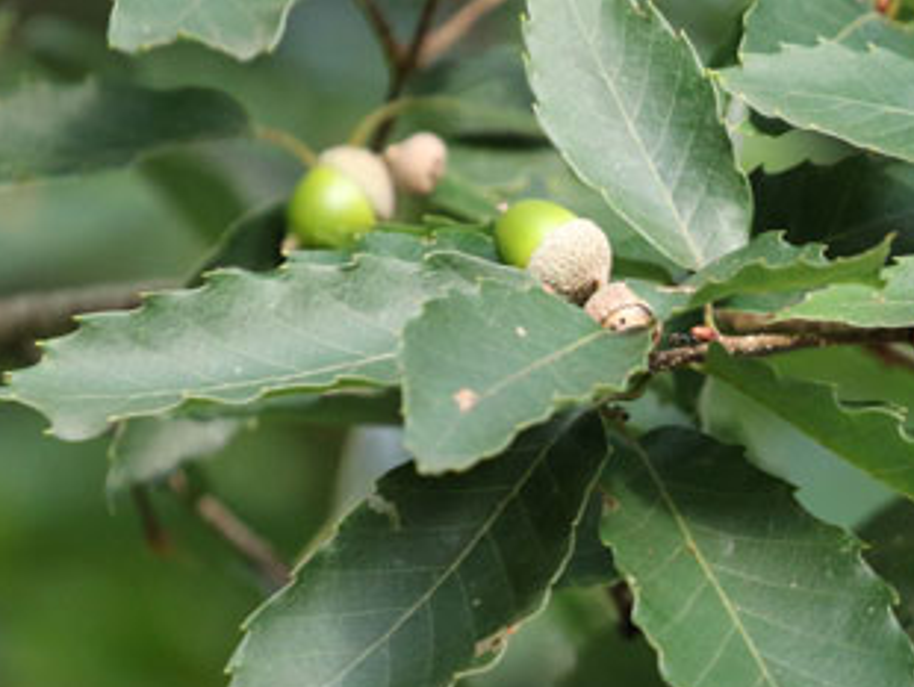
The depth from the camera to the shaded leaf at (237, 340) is 17.4in.
